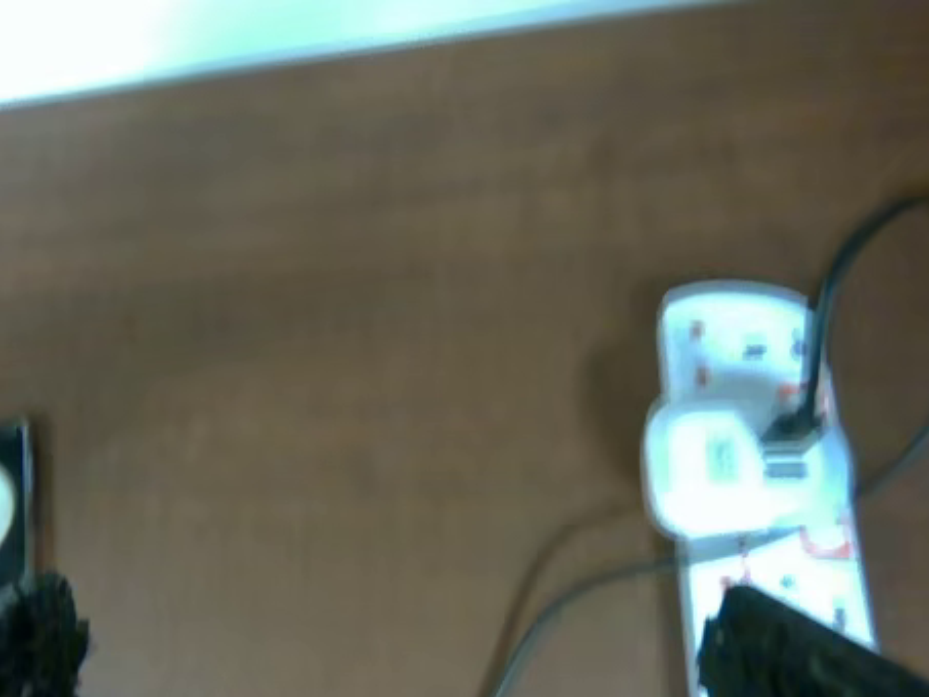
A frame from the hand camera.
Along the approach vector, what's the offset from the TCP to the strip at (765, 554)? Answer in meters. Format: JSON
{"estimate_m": 0.134}
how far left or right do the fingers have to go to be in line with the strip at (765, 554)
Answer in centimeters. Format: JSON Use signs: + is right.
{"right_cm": 14.2}
